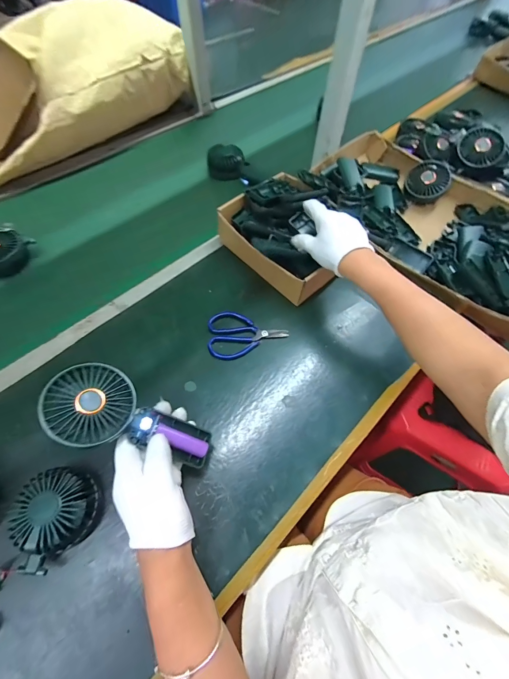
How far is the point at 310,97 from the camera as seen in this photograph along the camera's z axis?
71.1cm

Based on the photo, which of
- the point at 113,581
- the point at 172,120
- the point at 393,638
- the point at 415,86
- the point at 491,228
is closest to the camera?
the point at 393,638

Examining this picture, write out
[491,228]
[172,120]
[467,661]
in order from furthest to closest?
[172,120], [491,228], [467,661]

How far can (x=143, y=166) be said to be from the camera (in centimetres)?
82.8

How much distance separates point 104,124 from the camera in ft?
2.384

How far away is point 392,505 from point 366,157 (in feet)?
2.446

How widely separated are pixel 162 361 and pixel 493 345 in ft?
1.422

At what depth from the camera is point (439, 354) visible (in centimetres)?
37.5

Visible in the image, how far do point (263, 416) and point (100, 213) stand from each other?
2.329ft

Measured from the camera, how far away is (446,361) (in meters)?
0.371

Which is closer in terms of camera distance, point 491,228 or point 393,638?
point 393,638

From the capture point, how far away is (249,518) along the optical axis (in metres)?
0.377

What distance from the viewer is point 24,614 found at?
0.325m

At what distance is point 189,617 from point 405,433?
60.5 centimetres

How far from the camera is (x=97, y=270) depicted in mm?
814

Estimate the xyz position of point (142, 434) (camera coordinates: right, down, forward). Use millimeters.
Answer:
(-124, 105, 336)

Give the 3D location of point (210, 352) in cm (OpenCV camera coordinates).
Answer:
(-7.0, 2.0, 47.7)

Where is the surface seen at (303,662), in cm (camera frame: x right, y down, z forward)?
(3.8, 25.2, 23.7)

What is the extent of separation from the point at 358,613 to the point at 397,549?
0.202 ft

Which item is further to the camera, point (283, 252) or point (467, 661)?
point (283, 252)

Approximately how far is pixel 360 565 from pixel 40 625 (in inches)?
13.34

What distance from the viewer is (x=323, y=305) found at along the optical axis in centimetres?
53.1

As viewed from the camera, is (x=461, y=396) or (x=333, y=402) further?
(x=333, y=402)
